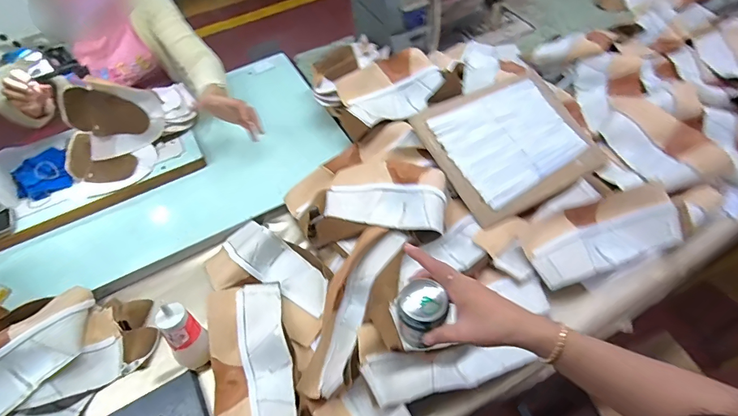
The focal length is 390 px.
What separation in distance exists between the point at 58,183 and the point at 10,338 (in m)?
0.398

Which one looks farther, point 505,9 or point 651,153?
point 505,9

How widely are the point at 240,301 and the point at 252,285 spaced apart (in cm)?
3.5

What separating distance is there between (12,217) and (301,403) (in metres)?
0.737

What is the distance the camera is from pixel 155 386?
0.688m

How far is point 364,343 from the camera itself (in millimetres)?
624

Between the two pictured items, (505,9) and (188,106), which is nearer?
(188,106)

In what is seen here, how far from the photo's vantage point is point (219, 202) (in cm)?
92.3

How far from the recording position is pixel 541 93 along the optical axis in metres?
0.927

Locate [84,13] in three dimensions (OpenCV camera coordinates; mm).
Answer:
(-696, -476, 961)

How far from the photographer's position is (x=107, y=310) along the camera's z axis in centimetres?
74.9

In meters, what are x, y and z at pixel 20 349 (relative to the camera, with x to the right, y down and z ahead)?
(-0.557, 0.226, 0.629)

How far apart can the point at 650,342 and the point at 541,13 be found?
1.004 m

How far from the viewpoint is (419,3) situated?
0.999 meters

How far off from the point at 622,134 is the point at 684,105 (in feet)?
0.579

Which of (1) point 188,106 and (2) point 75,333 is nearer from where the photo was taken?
(2) point 75,333

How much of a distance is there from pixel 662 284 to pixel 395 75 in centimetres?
70.6

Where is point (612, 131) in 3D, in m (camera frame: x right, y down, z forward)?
(0.591, -0.185, 0.954)

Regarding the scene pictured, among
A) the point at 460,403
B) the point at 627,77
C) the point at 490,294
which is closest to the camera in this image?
the point at 490,294

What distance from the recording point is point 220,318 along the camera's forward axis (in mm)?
712

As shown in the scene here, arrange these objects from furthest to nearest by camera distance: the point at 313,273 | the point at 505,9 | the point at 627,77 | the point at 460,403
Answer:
the point at 505,9 > the point at 627,77 > the point at 313,273 > the point at 460,403

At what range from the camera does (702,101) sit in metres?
0.960

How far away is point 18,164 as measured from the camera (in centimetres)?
93.6
